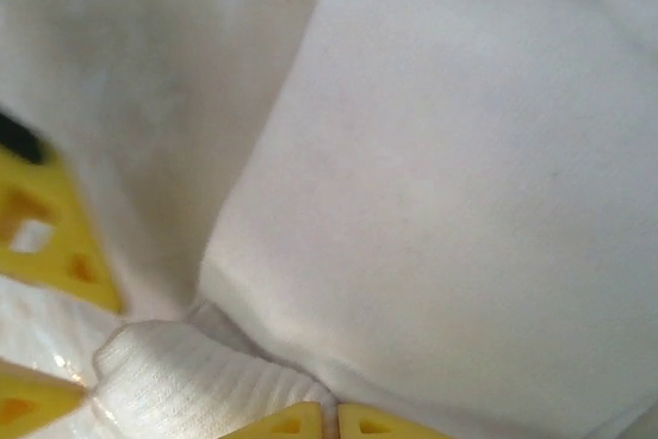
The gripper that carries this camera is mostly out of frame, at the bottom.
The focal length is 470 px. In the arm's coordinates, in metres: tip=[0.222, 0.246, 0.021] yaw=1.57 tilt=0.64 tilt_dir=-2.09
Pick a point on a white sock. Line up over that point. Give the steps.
White sock: at (451, 197)
Going straight down, the gripper lands at: (345, 408)
Gap right in the picture ~ 0.020 m
Gap up in the picture ~ 0.046 m
Picture right, in the arm's axes = (cos(yaw), sin(yaw)) = (cos(1.57), sin(1.57)) = (0.001, 1.000)
Picture up, in the arm's axes = (-sin(yaw), cos(yaw)) = (-1.000, 0.001)
Move = gap right * picture right + gap up * picture up = 0.020 * (0.001, 1.000) + 0.046 * (-1.000, 0.001) = (-0.046, 0.020) m
Goal = tip + move = (0.222, 0.246) + (-0.046, 0.020) = (0.176, 0.266) m
Length of the move = sqrt((-0.046)**2 + 0.020**2) = 0.050 m
Already lined up (within 0.02 m)? 0.050 >= 0.02, so no
